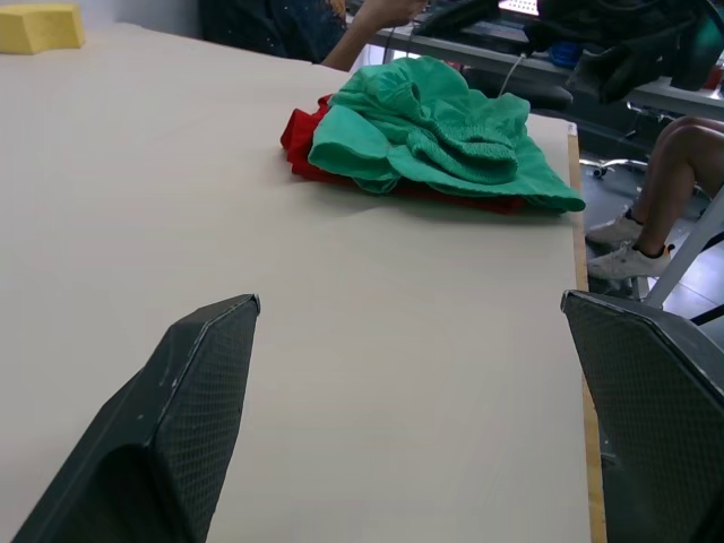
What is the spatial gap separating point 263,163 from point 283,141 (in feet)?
0.130

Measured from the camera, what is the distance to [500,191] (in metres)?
0.370

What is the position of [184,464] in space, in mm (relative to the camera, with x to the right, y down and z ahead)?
(-25, 27, 62)

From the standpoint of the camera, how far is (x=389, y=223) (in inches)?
14.03

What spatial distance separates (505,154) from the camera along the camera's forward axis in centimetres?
39.0

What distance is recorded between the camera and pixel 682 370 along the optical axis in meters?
0.064

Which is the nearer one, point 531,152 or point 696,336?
point 696,336

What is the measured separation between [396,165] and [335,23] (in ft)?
2.492

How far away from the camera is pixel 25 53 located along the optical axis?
2.077 feet

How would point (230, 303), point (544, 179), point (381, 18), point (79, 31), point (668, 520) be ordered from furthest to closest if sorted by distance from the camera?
1. point (381, 18)
2. point (79, 31)
3. point (544, 179)
4. point (230, 303)
5. point (668, 520)

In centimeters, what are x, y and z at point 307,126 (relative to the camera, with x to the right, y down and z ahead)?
(-5.2, -13.8, 42.6)

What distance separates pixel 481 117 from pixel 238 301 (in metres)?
0.460

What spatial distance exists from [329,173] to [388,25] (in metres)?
0.638

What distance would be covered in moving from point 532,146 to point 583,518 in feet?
1.177

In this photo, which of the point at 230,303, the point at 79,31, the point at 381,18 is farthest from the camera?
the point at 381,18

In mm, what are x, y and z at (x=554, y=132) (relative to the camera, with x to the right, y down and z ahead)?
(266, -190, 610)

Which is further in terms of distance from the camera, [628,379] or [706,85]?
[706,85]

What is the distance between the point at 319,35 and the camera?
3.114 ft

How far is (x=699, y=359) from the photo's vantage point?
0.210 ft

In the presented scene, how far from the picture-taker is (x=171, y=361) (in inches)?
2.61

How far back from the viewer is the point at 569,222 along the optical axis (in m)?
0.397

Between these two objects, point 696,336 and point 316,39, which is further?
point 316,39

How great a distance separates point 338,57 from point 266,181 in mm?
628
